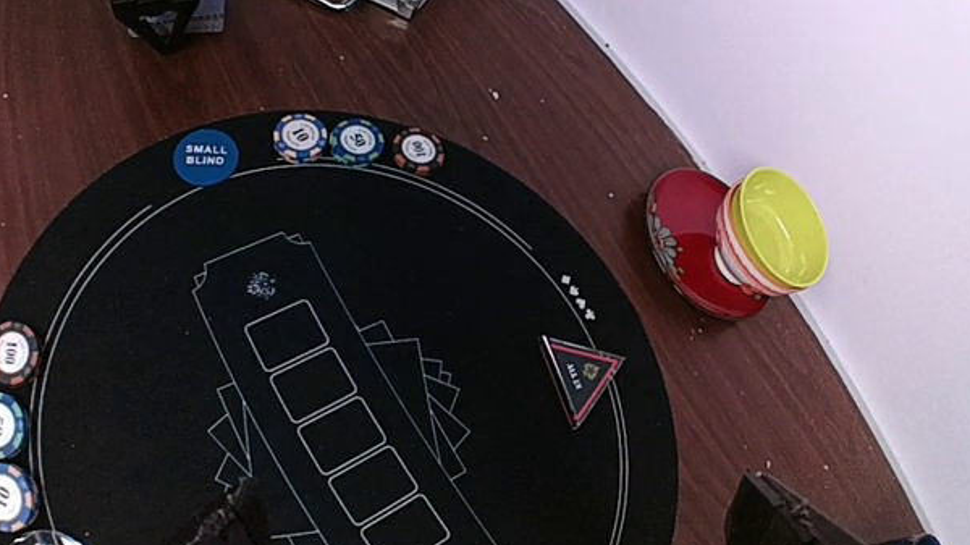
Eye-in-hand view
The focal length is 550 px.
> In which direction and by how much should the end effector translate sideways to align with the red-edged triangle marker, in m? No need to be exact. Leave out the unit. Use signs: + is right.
0.06
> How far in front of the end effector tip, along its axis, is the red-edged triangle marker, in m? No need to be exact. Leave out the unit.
0.24
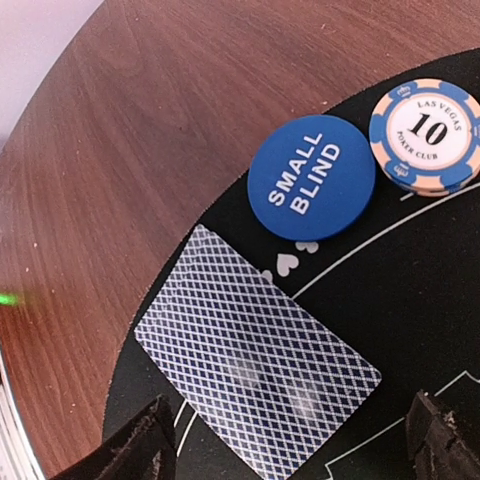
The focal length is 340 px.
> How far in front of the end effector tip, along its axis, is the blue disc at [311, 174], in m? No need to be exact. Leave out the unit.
0.06
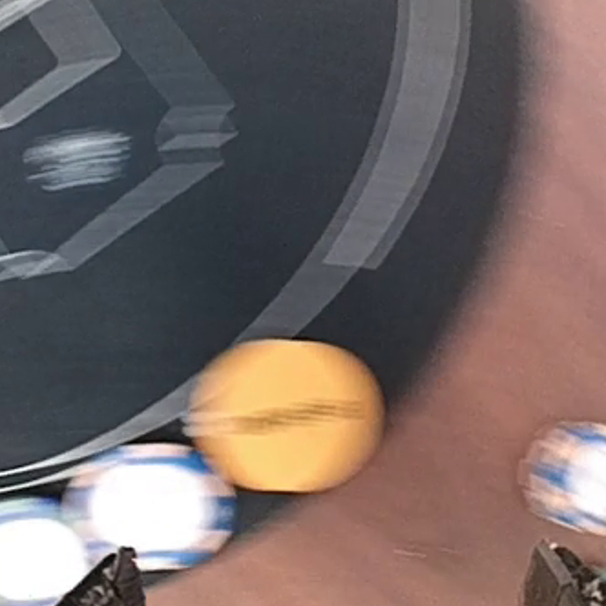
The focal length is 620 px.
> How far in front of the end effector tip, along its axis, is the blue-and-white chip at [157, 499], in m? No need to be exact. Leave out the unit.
0.06
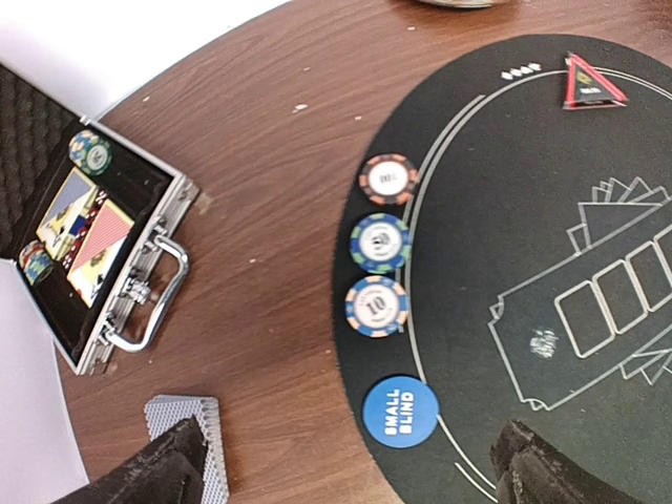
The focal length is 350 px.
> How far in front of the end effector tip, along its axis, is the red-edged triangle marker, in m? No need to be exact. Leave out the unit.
0.21
